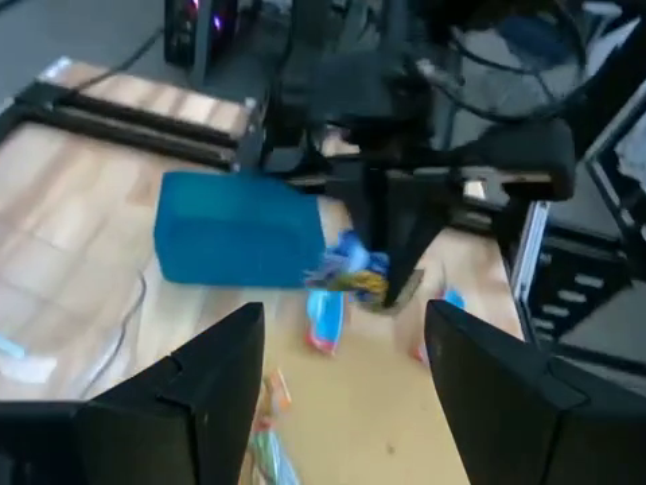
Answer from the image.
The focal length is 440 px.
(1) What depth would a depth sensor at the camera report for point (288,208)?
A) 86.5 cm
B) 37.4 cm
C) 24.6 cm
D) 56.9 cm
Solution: D
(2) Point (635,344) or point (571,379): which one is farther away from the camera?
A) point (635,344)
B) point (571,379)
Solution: A
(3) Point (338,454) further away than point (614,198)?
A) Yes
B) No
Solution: B
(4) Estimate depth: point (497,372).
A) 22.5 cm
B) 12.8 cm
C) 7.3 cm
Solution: C
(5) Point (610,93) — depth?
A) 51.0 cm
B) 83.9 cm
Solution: A
